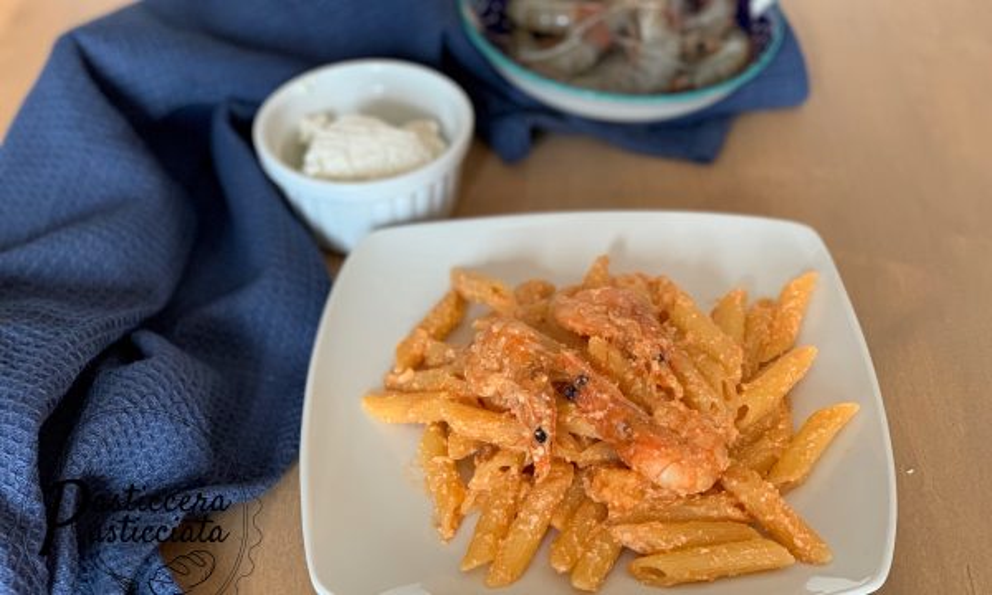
Hey, how wide's the cooked shrimp seen at (645, 437)? Tell me briefly.
Just about 2.5 cm.

Hey, how wide's the white ceramic ramekin? Tell me briefly.
Just about 9.3 cm.

Hey, how wide's the penne pasta seen at (710, 562)? Tell me briefly.
Just about 1.1 cm.

How big is the penne pasta seen at (710, 562) along its longest side? Tell me briefly.
5.1 cm.

Please tell me how long the creamy white cheese is. Tell me briefly.
Best guess, 5.8 cm.

please estimate depth for the creamy white cheese
Tell me briefly.
I'd say 62.5 cm.

Which is at a greater distance from the camera, the white ceramic ramekin or the penne pasta seen at (710, 562)? Tell me briefly.
My answer is the white ceramic ramekin.

